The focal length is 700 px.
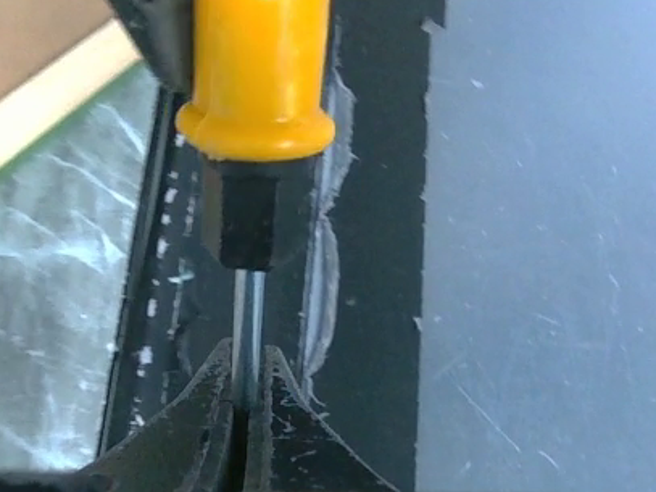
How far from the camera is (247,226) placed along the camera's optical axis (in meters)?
0.09

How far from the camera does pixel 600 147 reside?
39.3 centimetres

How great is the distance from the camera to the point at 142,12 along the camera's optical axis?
77 millimetres

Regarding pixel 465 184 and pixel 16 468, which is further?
pixel 465 184

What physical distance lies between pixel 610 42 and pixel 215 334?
12.24 inches

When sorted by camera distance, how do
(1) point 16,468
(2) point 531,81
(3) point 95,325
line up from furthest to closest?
(2) point 531,81
(3) point 95,325
(1) point 16,468

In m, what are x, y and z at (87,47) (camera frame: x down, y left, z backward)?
(-0.065, 0.079, -0.225)

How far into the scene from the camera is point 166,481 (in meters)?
0.07

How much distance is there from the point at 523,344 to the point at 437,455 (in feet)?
0.24

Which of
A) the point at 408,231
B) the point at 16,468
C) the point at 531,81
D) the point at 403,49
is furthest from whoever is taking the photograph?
the point at 531,81

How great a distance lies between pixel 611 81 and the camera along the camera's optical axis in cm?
41.5

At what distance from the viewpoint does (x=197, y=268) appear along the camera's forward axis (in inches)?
9.75

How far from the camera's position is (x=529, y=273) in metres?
0.34

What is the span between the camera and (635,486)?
34.7cm

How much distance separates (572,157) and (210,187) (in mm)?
327

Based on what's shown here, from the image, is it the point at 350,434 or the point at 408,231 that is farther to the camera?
the point at 408,231

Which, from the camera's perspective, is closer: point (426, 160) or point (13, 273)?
point (13, 273)

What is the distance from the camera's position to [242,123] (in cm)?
8.0

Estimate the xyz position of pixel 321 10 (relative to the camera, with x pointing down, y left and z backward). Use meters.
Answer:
(-0.026, 0.001, -0.079)

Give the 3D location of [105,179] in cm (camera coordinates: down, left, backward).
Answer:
(-2.3, 7.7, -23.7)

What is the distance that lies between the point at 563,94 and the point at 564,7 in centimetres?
5.8

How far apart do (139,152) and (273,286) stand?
6.9 centimetres

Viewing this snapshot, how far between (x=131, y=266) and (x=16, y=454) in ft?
0.23
